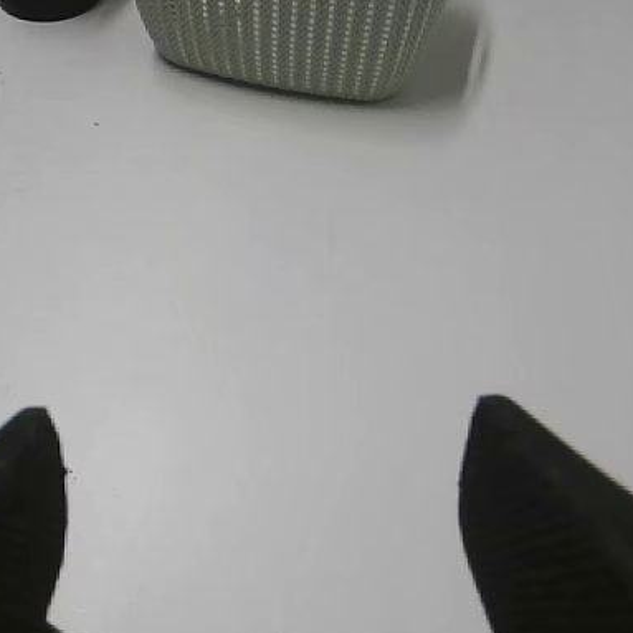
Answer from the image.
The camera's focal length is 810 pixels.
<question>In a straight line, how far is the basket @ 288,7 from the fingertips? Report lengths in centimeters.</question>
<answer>about 38.7 cm</answer>
